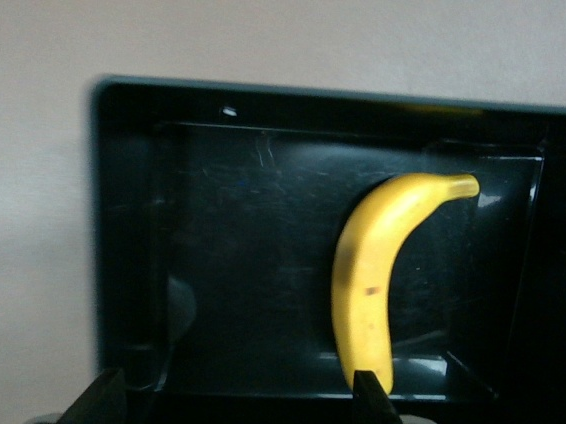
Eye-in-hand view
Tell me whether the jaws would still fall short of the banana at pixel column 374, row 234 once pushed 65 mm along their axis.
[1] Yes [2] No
1
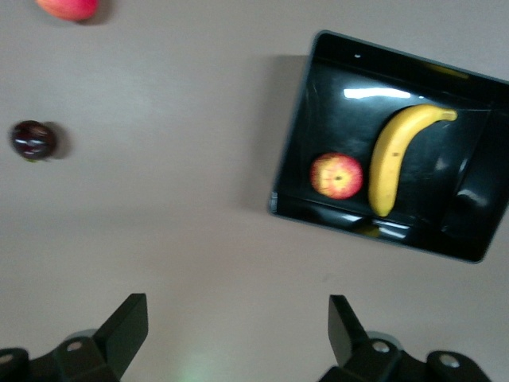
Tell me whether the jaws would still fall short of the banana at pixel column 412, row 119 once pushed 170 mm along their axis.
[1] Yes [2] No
1
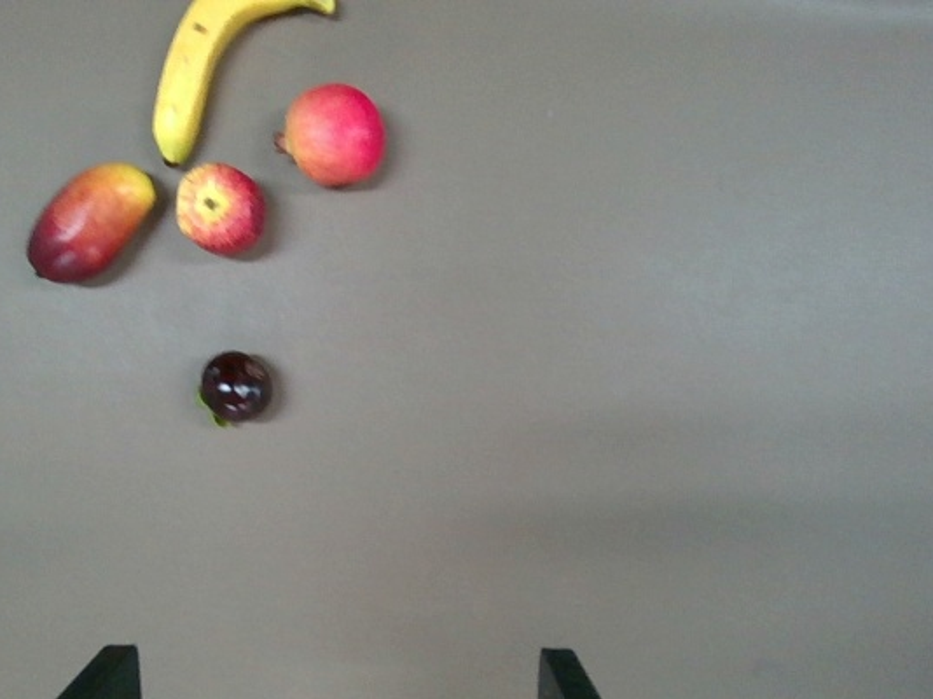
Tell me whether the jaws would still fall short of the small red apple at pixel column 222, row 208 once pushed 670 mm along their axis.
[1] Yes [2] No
2
